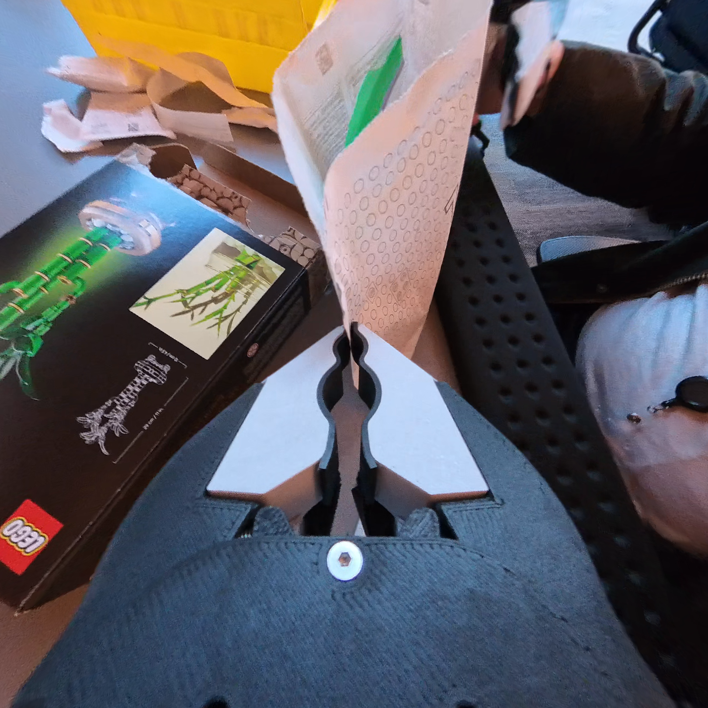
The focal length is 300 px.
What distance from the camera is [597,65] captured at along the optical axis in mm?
271

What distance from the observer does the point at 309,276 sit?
0.23 m

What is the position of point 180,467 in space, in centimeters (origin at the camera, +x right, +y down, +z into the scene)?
(-4.1, 2.7, 7.0)

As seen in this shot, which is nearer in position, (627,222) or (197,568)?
(197,568)

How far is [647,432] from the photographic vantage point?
0.27 metres

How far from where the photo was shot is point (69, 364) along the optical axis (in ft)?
0.59

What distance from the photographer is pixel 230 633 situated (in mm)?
43

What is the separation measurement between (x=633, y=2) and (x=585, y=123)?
132.84 inches

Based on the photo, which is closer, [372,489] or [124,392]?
[372,489]

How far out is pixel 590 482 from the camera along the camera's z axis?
22.0cm

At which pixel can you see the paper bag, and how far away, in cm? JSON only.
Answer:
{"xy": [387, 214], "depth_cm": 12.7}

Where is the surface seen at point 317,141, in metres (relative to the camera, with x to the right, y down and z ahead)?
(-0.015, -0.089, 0.124)

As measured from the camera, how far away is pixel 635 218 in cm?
137.0

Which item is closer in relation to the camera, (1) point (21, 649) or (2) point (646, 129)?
(1) point (21, 649)

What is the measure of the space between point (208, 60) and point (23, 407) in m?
0.42

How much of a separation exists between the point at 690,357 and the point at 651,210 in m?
0.23

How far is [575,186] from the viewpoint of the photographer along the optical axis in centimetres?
35.8

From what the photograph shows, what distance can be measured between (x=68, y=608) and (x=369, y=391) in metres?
0.25
